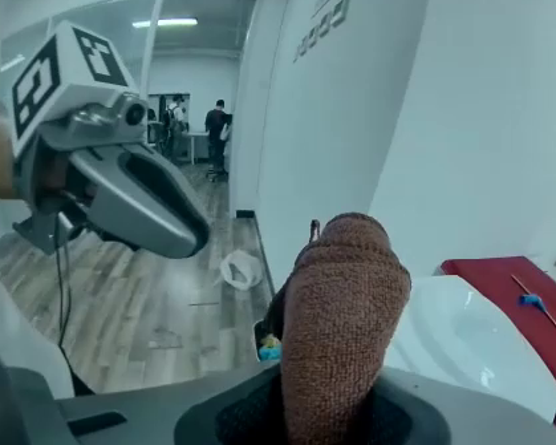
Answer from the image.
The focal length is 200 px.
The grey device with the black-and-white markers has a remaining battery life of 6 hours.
If I'm looking through this camera, how far away is point column 445, row 124? No need to be exact.
12 inches.
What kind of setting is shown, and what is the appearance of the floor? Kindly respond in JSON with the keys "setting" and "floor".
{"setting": "indoor workspace", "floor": "grey-brown wood-look planks"}
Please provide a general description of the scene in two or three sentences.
A brown cloth is held up in the foreground, next to a white, glossy surface and a red area on the right. On the left is a grey gripper-like device bearing a white block with black square markers. Behind them, a wood-look floor leads past white walls to a room where people can be seen.
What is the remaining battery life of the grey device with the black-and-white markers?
The remaining battery life of the device is 6 hours.
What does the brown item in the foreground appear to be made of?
It appears to be made of a soft, textured fabric similar to towelling.
From this vantage point, how far off is point column 189, row 348? No need to be exact.
35 inches.
Estimate the camera's range to point column 344, row 413. No need to be exact.
2 inches.
